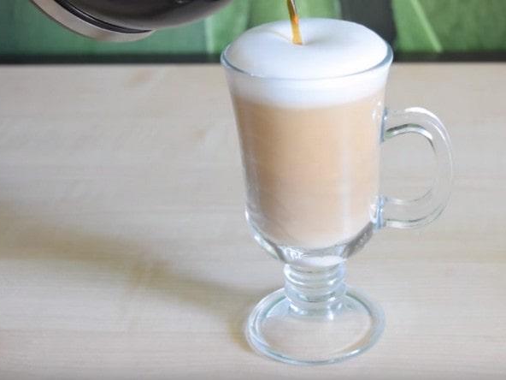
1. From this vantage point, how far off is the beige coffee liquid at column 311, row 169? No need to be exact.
57cm.
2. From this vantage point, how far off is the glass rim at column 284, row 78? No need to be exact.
54cm.
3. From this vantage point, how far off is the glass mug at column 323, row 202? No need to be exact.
57cm.
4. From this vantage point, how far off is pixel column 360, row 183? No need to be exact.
58cm.
